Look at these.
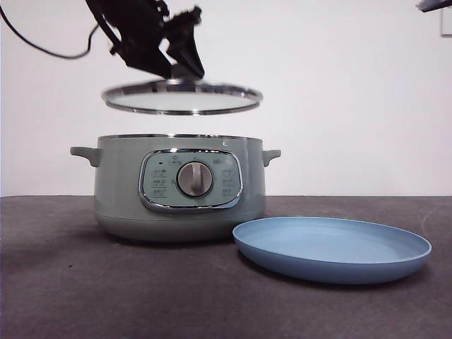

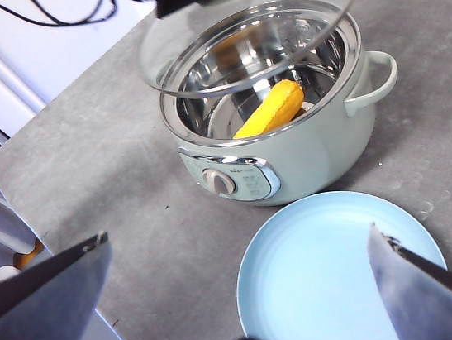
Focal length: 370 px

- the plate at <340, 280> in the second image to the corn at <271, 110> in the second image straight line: 20.3 centimeters
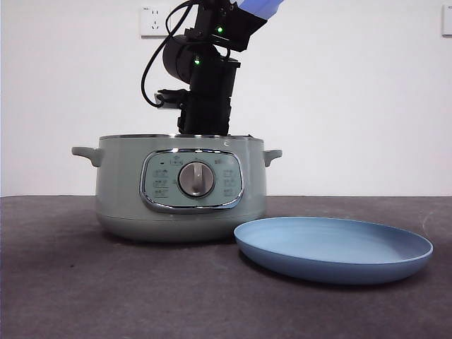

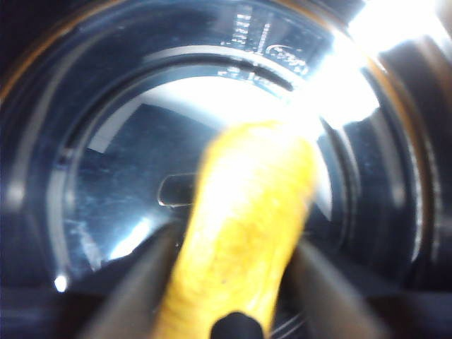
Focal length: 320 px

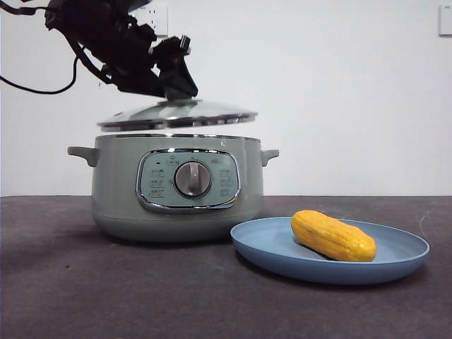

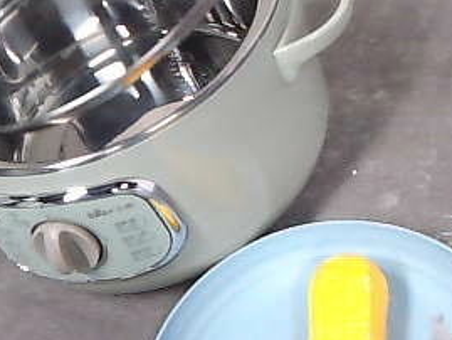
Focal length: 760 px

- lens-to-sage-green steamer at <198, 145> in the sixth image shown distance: 39.2 centimeters
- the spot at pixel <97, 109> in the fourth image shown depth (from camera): 14.4 centimeters
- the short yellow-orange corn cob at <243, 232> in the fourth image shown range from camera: 10.1 centimeters
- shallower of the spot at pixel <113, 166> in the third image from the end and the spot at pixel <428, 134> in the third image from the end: the spot at pixel <428, 134> in the third image from the end
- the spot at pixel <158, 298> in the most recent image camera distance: 47.5 centimeters
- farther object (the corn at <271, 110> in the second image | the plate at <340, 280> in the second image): the corn
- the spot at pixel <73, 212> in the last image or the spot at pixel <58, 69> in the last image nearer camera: the spot at pixel <73, 212> in the last image
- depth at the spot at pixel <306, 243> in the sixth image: 44.4 centimeters
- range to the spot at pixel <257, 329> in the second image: 36.9 centimeters
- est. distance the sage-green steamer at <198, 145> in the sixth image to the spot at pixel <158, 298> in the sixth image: 12.9 centimeters
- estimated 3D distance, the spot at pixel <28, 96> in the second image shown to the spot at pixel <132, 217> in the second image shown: 110.9 centimeters
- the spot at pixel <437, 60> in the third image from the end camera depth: 11.0 centimeters
